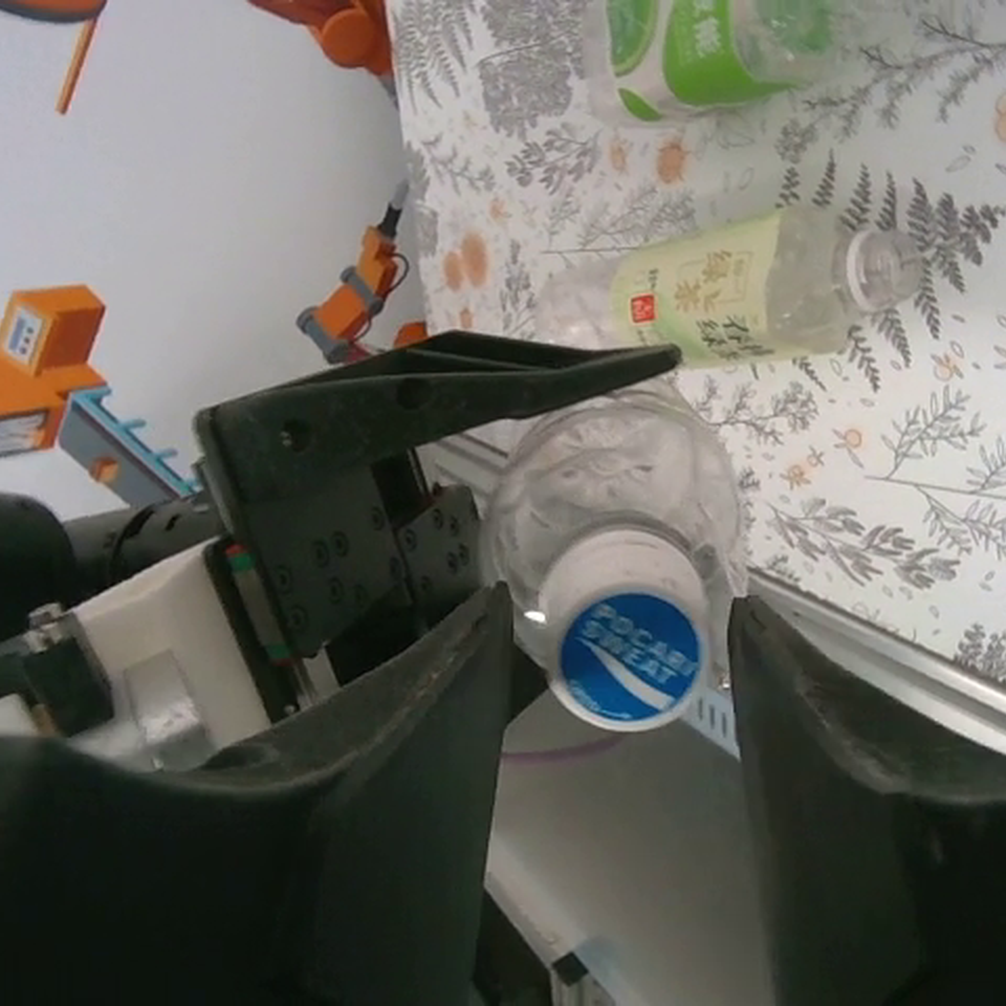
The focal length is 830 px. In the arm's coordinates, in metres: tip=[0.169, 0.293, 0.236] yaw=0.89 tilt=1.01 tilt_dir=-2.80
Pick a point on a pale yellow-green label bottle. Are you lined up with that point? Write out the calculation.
Pale yellow-green label bottle: pixel (740, 294)
Going straight down, the gripper lands at: (619, 605)
Error right in the image ≈ -0.142 m, ignoring height (the point only appears right of the landing spot because of the viewpoint)
Error up in the image ≈ 0.020 m
Image right, in the arm's axes = (cos(yaw), sin(yaw)) = (cos(0.89), sin(0.89)) = (0.629, 0.777)
Image up, in the arm's axes = (-sin(yaw), cos(yaw)) = (-0.777, 0.629)
Move = error right × image right + error up × image up = -0.142 × (0.629, 0.777) + 0.020 × (-0.777, 0.629) = (-0.105, -0.098) m
Goal = tip + move = (0.169, 0.293) + (-0.105, -0.098) = (0.064, 0.195) m
Distance to move = √((-0.105)² + (-0.098)²) = 0.144 m
Lined up (within 0.02 m)? 0.144 ≥ 0.02, so no
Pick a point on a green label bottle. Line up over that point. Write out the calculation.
Green label bottle: pixel (688, 53)
Going straight down, the gripper lands at: (619, 605)
Error right in the image ≈ -0.175 m, ignoring height (the point only appears right of the landing spot because of the viewpoint)
Error up in the image ≈ 0.109 m
Image right, in the arm's axes = (cos(yaw), sin(yaw)) = (cos(0.89), sin(0.89)) = (0.629, 0.777)
Image up, in the arm's axes = (-sin(yaw), cos(yaw)) = (-0.777, 0.629)
Move = error right × image right + error up × image up = -0.175 × (0.629, 0.777) + 0.109 × (-0.777, 0.629) = (-0.195, -0.067) m
Goal = tip + move = (0.169, 0.293) + (-0.195, -0.067) = (-0.026, 0.226) m
Distance to move = √((-0.195)² + (-0.067)²) = 0.206 m
Lined up already (within 0.02 m)? 0.206 ≥ 0.02, so no
